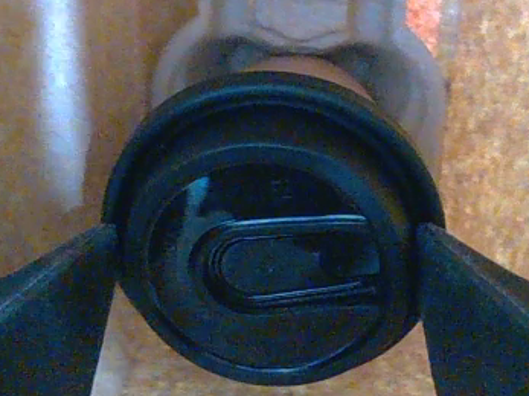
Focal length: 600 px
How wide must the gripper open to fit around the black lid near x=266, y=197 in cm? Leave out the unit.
7.1
